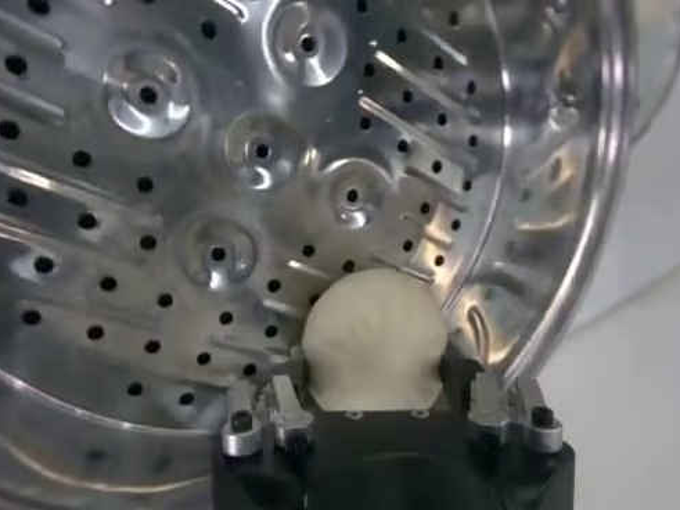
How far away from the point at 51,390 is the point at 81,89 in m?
0.13

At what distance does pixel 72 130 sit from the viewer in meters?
0.18

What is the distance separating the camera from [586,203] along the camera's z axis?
0.21 metres

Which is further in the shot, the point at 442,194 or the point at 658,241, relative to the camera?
the point at 658,241

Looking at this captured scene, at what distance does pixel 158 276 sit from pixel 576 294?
0.658 ft

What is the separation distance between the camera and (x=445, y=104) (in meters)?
0.24

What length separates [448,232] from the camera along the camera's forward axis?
261 millimetres

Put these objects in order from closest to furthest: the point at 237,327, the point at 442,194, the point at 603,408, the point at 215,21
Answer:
the point at 215,21
the point at 237,327
the point at 442,194
the point at 603,408

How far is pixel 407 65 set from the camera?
228 mm

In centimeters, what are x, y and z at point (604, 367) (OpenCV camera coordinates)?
(29.8, 12.7, 49.8)

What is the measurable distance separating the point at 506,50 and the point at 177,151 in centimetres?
17.4

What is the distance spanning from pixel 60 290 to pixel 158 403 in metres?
0.07

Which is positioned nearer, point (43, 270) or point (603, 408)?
point (43, 270)

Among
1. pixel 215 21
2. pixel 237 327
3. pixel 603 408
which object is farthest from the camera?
pixel 603 408

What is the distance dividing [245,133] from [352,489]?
15.0 centimetres

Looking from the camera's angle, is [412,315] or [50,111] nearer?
[50,111]

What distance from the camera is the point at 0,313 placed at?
0.18 m

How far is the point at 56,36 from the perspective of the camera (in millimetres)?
171

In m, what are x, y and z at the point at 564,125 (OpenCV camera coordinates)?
(0.111, -0.064, 0.221)

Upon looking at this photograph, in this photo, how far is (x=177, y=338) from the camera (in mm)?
216

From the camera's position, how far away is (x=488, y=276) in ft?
0.85

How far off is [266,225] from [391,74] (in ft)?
0.32

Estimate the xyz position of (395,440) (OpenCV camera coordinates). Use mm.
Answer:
(18, 61, 148)
